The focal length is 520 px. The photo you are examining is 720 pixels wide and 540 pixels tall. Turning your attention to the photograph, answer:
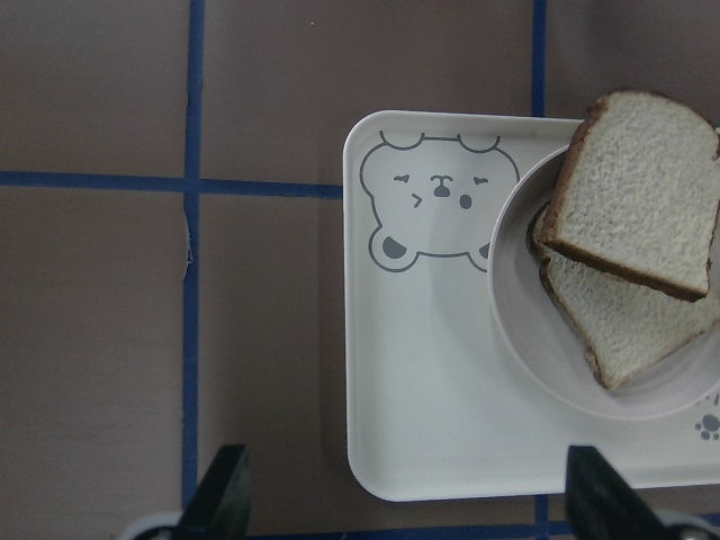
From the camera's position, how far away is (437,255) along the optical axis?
370mm

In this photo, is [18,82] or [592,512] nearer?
[592,512]

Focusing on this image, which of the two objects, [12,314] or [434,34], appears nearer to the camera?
[12,314]

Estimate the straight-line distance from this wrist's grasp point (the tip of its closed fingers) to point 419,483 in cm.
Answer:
21.4

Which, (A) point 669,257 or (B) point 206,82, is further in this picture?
(B) point 206,82

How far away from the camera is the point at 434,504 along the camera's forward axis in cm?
36.0

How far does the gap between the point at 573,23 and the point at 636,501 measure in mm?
384

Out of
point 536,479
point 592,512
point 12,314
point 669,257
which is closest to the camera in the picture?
point 592,512

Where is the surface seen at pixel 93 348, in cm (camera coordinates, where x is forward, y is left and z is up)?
(34.1, 17.6, -5.0)

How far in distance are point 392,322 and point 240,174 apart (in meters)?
0.146

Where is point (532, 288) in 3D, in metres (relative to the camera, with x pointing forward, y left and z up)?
(0.375, -0.122, -0.012)

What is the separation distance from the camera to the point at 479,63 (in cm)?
38.5

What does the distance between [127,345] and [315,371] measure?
12.5 cm

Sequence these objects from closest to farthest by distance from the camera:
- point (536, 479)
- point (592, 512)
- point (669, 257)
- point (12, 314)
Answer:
point (592, 512) → point (669, 257) → point (12, 314) → point (536, 479)

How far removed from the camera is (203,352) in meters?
0.348

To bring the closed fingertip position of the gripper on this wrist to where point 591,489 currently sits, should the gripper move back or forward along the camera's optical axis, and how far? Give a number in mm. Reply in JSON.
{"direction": "back", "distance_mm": 31}

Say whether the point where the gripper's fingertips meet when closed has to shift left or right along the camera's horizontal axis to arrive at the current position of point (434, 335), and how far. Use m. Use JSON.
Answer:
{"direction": "right", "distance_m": 0.038}

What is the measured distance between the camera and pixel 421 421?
0.360m

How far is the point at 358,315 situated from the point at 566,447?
0.176m

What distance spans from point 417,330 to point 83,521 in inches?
9.86

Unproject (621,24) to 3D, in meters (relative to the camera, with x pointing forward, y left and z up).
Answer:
(0.401, -0.199, 0.191)

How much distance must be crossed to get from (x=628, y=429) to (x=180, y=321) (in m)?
0.325

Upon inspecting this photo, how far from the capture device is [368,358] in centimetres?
35.9

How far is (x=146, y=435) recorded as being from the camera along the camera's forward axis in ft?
1.120

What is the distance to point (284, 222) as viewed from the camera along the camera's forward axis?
0.360 metres

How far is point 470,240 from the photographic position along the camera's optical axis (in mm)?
373

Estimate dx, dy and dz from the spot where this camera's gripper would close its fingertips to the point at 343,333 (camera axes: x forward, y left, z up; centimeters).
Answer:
(20.0, 2.6, 1.5)
